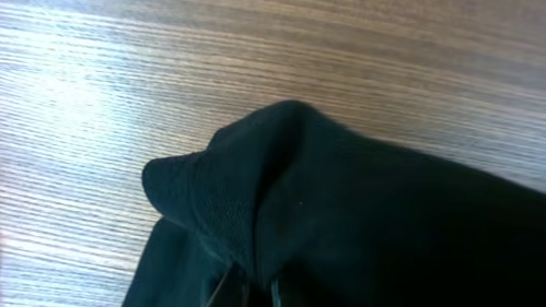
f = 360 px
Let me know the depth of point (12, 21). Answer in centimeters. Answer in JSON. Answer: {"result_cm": 18.3}
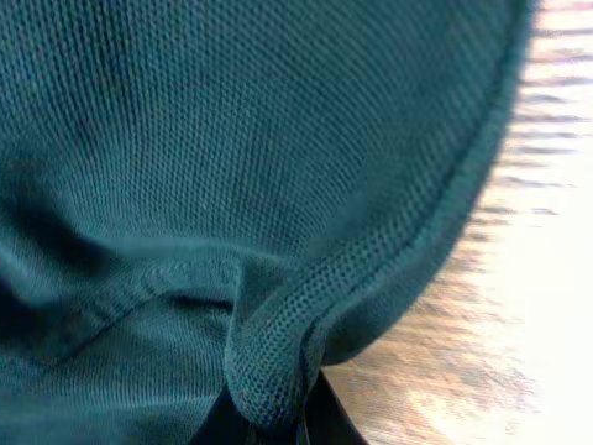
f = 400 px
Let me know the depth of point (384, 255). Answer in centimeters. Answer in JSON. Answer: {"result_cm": 8.1}
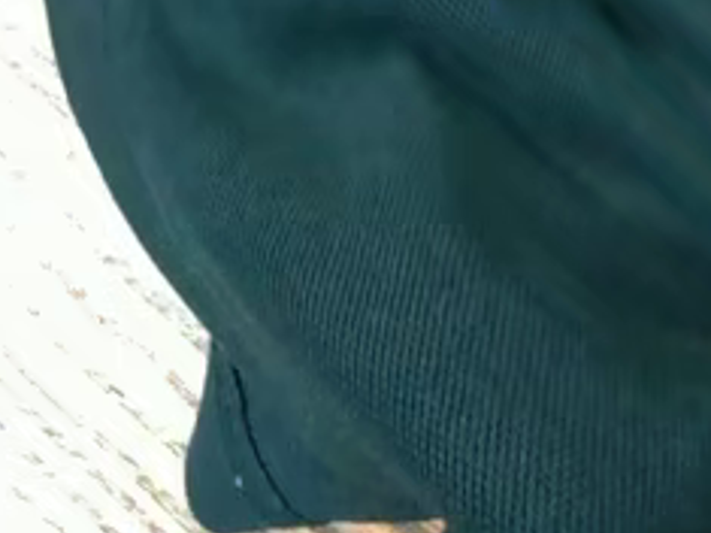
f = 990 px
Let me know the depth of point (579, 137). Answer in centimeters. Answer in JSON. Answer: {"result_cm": 15.8}
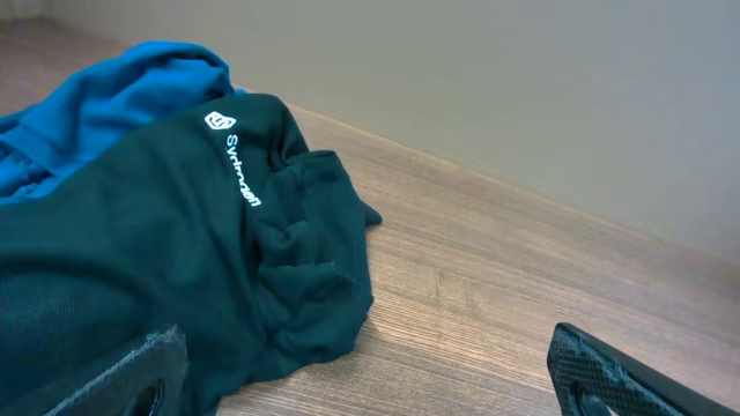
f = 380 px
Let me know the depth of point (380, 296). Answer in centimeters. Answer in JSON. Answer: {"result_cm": 32.3}
